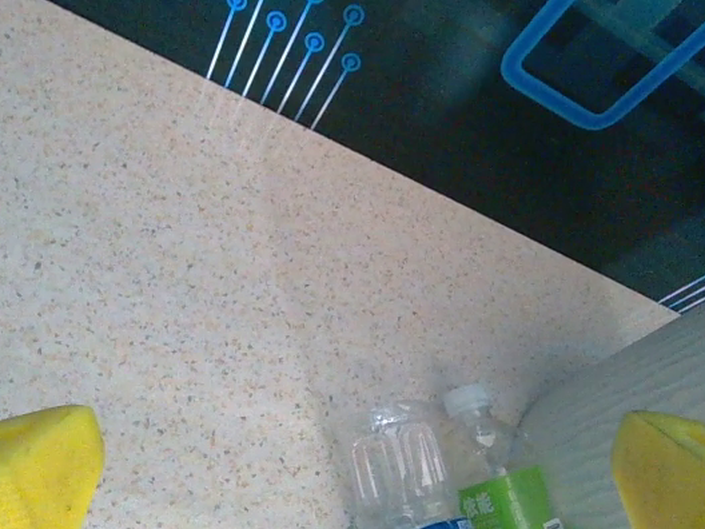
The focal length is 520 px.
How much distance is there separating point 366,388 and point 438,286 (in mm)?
139

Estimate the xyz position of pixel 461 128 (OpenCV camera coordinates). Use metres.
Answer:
(0.106, -0.132, 0.503)

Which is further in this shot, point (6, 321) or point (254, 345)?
point (254, 345)

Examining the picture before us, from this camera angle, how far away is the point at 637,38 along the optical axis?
1.376ft

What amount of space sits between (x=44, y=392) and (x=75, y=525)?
0.237 meters

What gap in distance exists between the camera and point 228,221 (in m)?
0.411

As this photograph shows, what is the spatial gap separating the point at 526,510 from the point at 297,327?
195mm

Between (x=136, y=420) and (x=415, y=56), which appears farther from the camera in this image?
(x=415, y=56)

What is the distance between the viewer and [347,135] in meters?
0.522

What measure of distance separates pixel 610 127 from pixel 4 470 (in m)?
0.532

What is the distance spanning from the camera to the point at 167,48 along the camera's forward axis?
1.531 feet

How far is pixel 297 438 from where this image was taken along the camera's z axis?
0.346m

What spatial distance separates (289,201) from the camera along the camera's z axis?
0.454 m

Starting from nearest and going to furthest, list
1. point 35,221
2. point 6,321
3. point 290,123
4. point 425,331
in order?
1. point 6,321
2. point 35,221
3. point 425,331
4. point 290,123

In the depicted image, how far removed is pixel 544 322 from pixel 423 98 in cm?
25.7

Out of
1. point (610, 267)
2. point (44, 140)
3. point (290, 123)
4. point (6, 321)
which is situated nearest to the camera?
point (6, 321)

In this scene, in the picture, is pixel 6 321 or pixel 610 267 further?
pixel 610 267

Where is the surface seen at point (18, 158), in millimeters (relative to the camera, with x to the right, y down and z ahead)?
(-231, -73, 351)

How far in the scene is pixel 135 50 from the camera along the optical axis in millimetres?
459

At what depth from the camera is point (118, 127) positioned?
1.330 feet

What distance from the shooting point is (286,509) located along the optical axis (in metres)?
0.320

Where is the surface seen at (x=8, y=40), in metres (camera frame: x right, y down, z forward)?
(-0.271, -0.176, 0.397)

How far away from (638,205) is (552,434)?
0.967 ft
